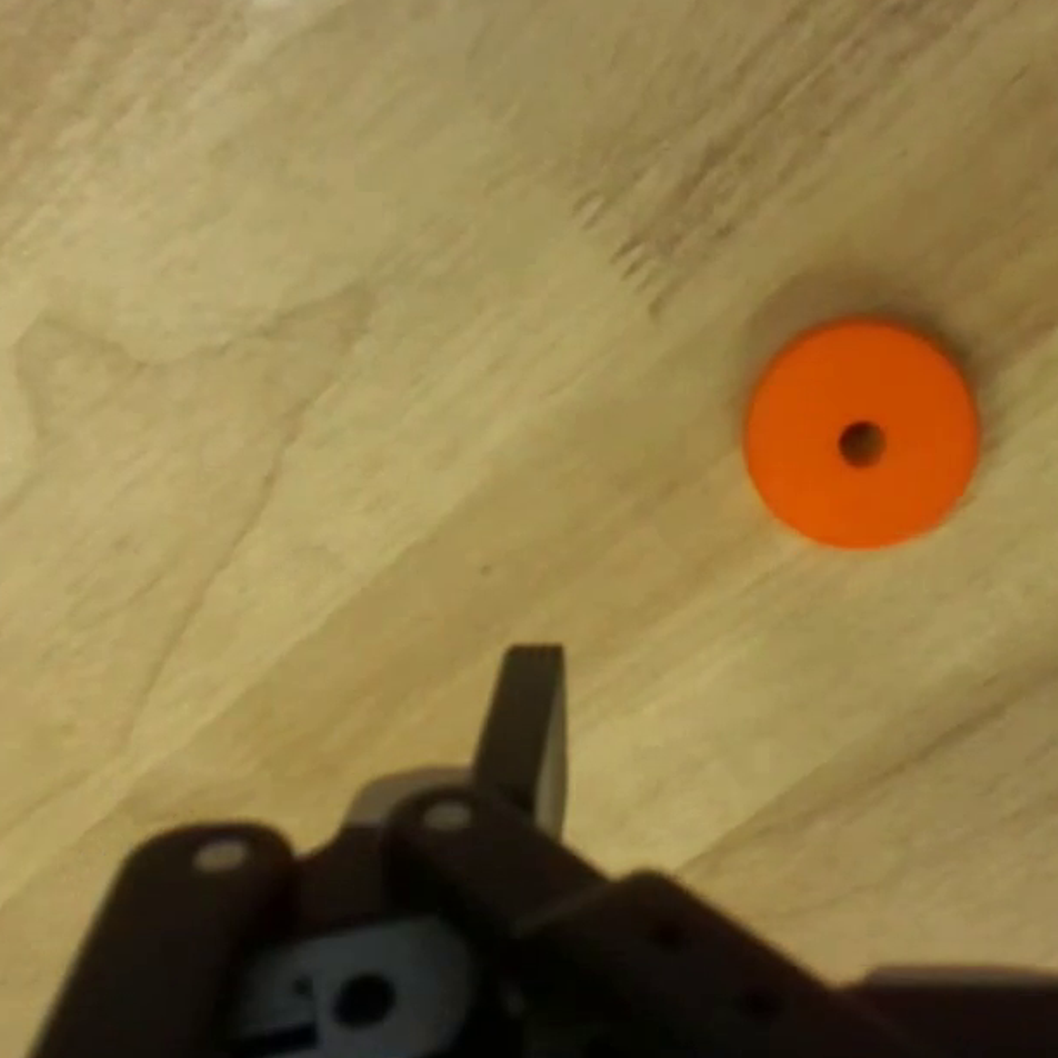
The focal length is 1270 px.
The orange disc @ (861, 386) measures 1.4 inches across.
